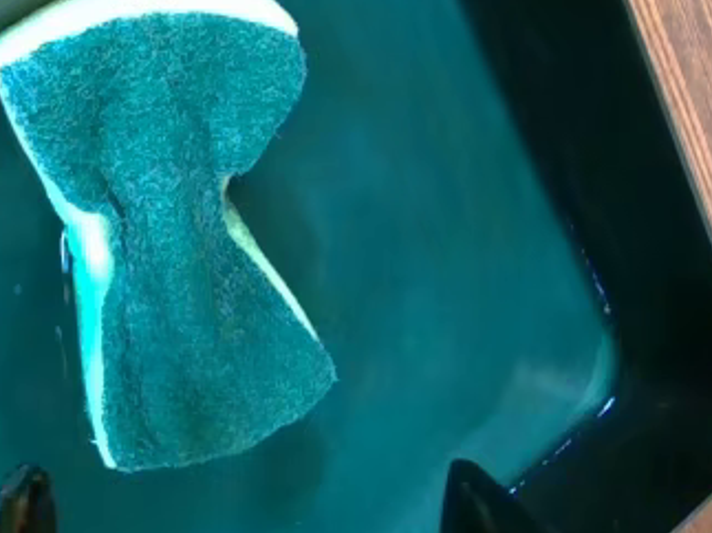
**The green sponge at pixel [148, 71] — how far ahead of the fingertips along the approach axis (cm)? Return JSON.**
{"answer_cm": 4.7}

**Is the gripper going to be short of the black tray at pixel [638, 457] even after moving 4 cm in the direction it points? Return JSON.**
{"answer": true}

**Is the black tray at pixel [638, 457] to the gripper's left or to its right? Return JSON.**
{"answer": "right"}

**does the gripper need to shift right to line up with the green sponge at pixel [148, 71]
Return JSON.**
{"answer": false}

